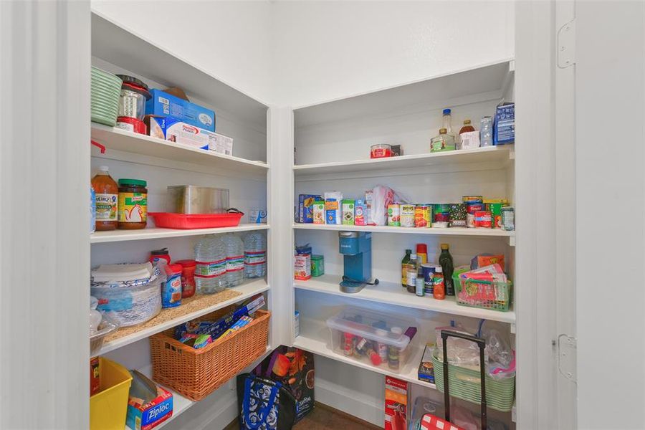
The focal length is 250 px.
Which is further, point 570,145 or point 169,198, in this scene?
point 169,198

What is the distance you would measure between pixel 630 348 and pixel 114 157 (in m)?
1.61

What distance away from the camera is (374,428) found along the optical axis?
158 centimetres

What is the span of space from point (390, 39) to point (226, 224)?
1.51 meters

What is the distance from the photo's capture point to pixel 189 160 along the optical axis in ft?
4.40

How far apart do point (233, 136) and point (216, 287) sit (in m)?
0.96

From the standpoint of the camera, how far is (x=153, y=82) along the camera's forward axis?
48.7 inches

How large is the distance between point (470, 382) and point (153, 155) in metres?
1.80

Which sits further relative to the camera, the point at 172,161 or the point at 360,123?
the point at 360,123

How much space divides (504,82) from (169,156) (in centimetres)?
165

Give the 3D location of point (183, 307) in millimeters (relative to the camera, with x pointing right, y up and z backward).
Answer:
(-642, -426, -1158)

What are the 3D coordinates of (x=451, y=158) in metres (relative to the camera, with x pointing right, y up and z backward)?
(0.64, 0.28, -1.23)

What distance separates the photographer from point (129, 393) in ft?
3.42

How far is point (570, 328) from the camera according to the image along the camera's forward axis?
545mm

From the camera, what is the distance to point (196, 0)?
1.45 m

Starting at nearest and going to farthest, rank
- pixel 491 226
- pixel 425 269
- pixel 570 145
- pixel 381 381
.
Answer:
pixel 570 145
pixel 491 226
pixel 425 269
pixel 381 381

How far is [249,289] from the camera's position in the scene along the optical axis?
4.80 ft

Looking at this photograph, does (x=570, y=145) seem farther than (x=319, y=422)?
No

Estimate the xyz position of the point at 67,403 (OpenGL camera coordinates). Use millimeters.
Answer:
(-524, -387, -513)

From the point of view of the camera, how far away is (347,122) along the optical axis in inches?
67.2

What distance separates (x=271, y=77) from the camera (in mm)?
2043

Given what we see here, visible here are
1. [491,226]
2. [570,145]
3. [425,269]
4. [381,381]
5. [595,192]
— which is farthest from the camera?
[381,381]

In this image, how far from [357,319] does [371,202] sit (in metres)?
0.72
